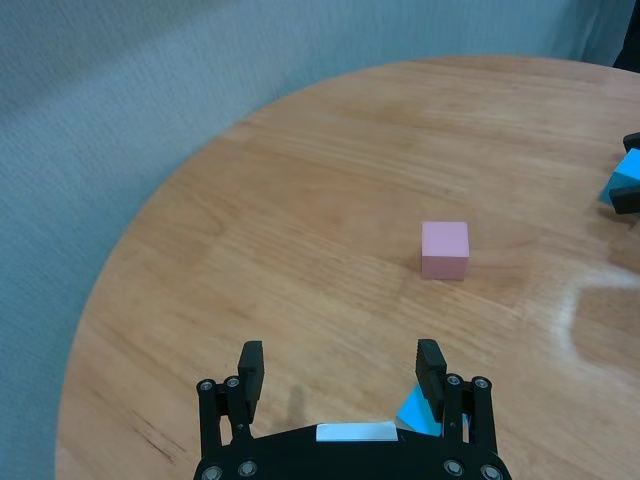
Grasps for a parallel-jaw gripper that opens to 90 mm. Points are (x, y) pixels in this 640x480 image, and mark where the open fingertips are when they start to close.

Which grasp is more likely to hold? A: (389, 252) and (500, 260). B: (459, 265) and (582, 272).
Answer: A

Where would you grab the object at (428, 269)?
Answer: [[406, 257], [480, 258]]

